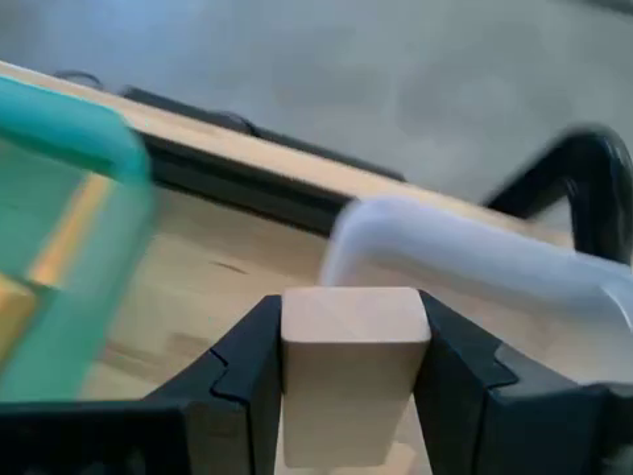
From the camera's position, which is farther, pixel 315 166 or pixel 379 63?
pixel 379 63

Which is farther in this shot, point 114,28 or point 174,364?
point 114,28

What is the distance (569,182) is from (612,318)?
0.075 metres

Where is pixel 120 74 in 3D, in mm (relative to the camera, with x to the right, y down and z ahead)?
(-607, -504, 1296)

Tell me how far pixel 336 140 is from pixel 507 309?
1.077 meters

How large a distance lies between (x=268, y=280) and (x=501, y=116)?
1278mm

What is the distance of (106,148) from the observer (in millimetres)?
209

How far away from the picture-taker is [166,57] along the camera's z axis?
1323 mm

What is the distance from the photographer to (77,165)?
0.237 m

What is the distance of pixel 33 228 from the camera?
0.746ft

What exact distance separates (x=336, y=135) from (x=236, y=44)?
453 millimetres

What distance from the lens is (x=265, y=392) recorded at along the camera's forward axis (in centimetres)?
7.8

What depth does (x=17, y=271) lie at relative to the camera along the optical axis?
220 millimetres

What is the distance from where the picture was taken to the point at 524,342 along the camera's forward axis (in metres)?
0.219

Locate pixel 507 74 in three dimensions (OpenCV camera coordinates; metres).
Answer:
(0.594, -0.509, 1.351)

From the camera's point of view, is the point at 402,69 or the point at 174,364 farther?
the point at 402,69

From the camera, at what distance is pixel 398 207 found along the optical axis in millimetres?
176

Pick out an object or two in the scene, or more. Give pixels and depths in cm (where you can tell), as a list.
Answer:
- tan wooden block [352,346]: 8.4 cm
- clear tray [504,283]
